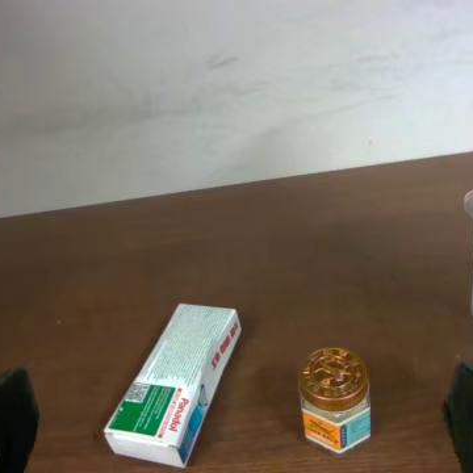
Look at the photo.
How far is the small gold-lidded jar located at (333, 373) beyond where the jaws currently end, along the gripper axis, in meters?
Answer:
Something like 0.11 meters.
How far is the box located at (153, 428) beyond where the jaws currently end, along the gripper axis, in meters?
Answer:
Something like 0.10 meters.
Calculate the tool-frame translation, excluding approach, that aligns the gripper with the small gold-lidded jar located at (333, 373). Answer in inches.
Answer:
The gripper should go 2 inches to the right and 4 inches down.
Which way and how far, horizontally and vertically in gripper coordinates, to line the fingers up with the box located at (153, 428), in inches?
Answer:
To center the box located at (153, 428) on the tool axis, the gripper moves 2 inches to the left and 6 inches down.
